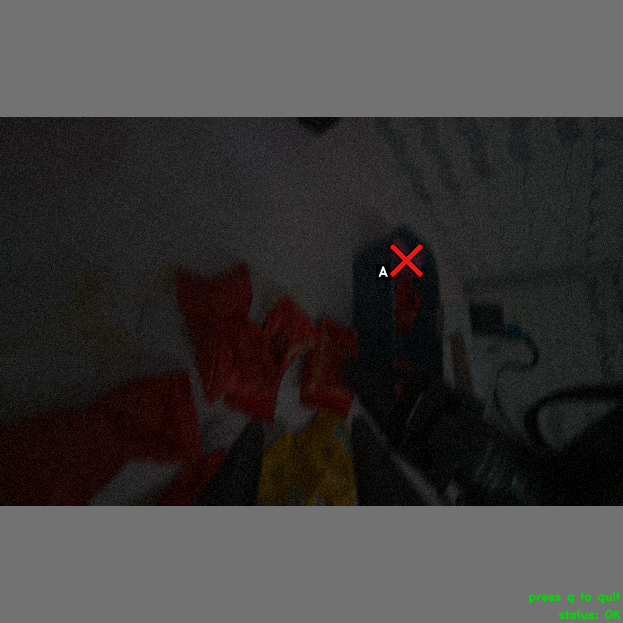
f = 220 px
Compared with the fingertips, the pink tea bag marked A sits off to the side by 149mm right.
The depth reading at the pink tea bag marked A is 329mm.
